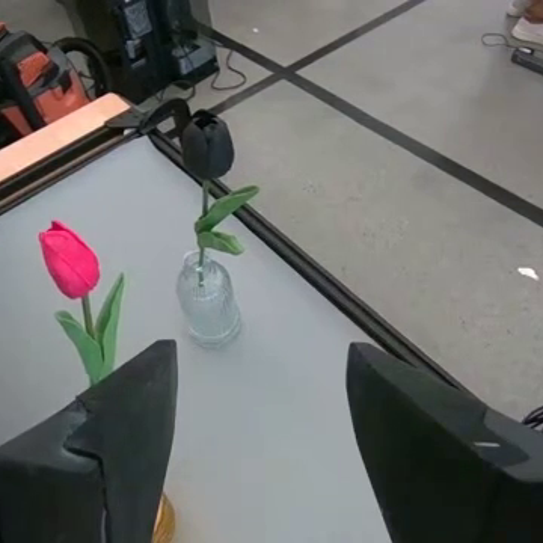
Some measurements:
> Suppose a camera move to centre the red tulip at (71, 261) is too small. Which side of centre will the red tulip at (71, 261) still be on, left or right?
left
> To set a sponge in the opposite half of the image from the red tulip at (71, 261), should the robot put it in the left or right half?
right
